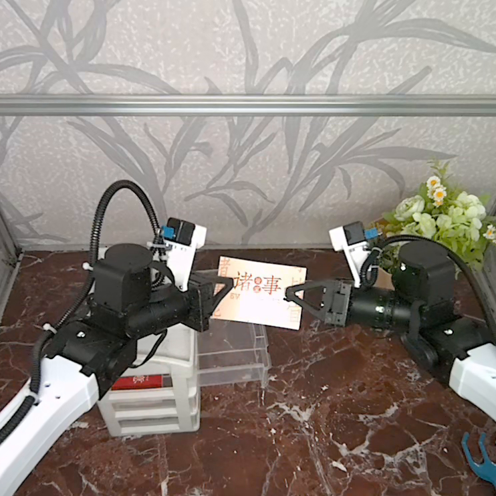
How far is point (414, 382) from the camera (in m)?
0.999
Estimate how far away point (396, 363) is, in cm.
102.1
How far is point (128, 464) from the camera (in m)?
0.888
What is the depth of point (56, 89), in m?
0.951
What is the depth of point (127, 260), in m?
0.566
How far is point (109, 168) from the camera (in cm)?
109.9
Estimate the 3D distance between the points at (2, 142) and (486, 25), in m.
0.961
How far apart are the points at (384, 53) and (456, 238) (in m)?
0.375
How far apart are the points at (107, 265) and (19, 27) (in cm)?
57.9
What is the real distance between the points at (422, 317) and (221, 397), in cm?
47.4
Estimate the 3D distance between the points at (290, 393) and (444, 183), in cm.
48.9
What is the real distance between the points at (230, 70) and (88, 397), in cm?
68.6
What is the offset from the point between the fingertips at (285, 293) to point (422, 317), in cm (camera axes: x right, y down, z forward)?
15.5, 3.0, -12.3
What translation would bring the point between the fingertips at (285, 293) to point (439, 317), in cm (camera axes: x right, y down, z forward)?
18.3, 3.1, -11.0
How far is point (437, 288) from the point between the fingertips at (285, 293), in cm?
21.8
